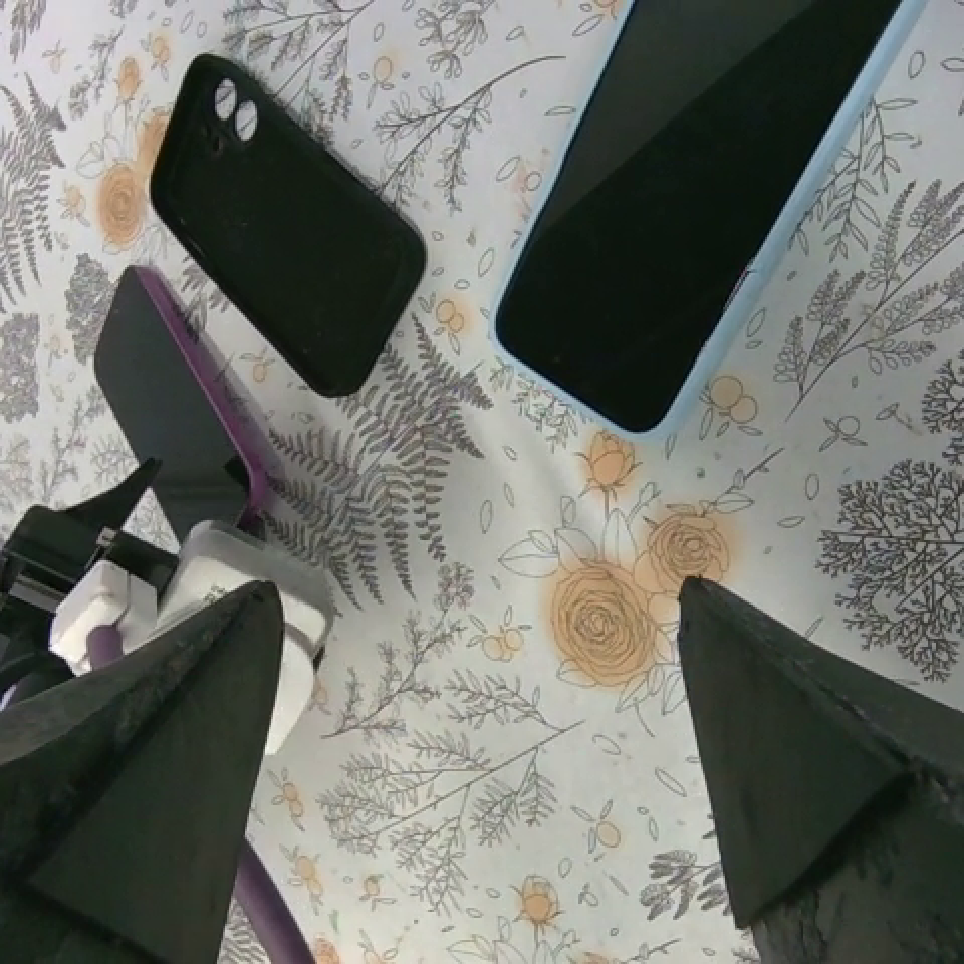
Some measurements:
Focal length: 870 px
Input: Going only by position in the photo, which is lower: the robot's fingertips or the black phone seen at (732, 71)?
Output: In the photo, the robot's fingertips appear lower than the black phone seen at (732, 71).
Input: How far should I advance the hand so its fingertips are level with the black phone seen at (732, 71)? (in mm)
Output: 158 millimeters along the approach axis.
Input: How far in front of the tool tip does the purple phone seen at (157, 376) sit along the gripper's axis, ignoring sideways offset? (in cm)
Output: The purple phone seen at (157, 376) is 22.3 centimeters ahead.
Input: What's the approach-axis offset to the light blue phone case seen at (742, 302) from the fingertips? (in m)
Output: Still 0.116 meters.
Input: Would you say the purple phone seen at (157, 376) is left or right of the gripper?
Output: For the purple phone seen at (157, 376), it's left.
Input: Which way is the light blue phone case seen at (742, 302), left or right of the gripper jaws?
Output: Going by the photo, right.
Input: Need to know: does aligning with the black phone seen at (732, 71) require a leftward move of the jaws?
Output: no
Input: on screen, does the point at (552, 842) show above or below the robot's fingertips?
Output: The point at (552, 842) appears below the robot's fingertips in the shot.
